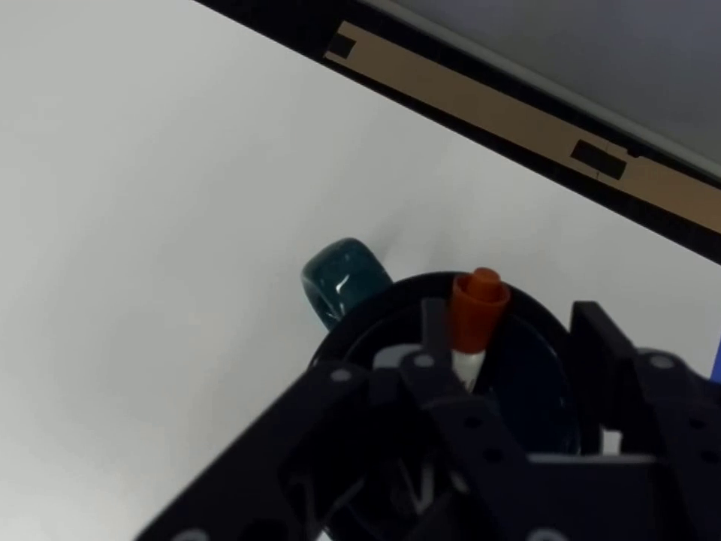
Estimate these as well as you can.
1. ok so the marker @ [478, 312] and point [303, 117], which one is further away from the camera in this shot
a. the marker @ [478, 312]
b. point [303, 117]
b
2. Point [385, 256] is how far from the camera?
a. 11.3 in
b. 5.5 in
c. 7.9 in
a
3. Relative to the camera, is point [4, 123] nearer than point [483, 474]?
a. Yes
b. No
b
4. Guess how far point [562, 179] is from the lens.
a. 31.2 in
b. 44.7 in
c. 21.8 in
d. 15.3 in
b
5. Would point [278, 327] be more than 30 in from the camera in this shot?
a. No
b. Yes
a
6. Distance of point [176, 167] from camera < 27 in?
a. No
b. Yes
b
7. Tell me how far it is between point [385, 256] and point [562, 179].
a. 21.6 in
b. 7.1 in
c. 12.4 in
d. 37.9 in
d
